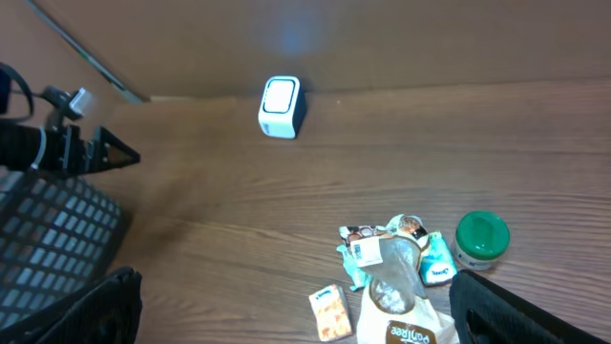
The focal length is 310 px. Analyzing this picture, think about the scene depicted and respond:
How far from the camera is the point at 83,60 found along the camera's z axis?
0.983m

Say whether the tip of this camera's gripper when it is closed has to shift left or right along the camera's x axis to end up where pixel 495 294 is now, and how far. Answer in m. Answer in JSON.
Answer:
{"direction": "right", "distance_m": 0.049}

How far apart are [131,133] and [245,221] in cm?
55.9

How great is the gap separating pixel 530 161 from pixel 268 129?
52.7cm

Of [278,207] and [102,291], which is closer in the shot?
[102,291]

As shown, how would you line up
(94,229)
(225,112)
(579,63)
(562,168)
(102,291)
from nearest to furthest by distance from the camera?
(102,291) → (562,168) → (579,63) → (94,229) → (225,112)

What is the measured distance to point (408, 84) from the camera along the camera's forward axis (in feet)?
2.328

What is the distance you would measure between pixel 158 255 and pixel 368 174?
49.3cm

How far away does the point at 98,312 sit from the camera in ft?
0.232

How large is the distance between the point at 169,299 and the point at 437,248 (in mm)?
521

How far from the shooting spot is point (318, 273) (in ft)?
1.827

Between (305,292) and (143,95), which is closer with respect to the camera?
(305,292)

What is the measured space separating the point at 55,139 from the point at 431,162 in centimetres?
62.1

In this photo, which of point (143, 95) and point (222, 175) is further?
point (143, 95)

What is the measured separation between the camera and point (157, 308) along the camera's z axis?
62.3cm

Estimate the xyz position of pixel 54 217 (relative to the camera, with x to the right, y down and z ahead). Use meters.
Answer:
(-0.471, 0.089, 0.582)

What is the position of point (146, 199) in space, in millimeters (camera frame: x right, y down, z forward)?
(-401, 73, 793)

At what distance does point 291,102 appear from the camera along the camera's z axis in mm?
700

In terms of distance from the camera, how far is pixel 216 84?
0.901m

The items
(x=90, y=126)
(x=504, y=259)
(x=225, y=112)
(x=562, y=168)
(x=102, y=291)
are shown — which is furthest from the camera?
(x=90, y=126)

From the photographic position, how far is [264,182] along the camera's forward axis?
2.301 feet

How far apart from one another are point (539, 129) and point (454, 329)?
1.290 feet

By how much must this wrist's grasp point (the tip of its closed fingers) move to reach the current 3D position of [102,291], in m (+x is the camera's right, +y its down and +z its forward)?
(-0.048, -0.005, -0.020)

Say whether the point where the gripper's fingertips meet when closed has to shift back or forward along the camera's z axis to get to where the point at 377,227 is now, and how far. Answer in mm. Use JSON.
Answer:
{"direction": "forward", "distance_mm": 391}

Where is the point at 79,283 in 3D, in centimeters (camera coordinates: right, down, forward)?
(-46.5, 23.5, 63.9)

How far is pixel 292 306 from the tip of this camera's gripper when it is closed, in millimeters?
492

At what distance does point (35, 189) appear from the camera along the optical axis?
0.548m
